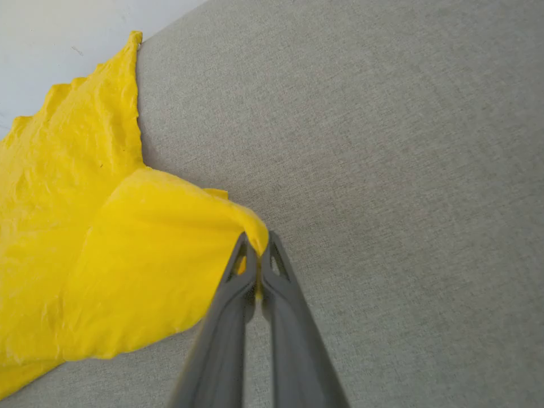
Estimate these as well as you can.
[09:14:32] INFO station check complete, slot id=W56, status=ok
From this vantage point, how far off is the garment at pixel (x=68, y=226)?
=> It's roughly 21.3 cm from the lens.
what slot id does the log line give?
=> W56
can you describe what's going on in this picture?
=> a gray two-fingered gripper is pinching the edge of a bright yellow piece of cloth. the cloth lies on a plain grayish-beige surface, folded over in places and with a wavy edge. there's a pale, whitish area in the top left corner.
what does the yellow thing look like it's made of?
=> soft, thin fabric
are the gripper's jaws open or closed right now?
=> they look closed, or nearly so, with a bit of the yellow material pinched between the tips.
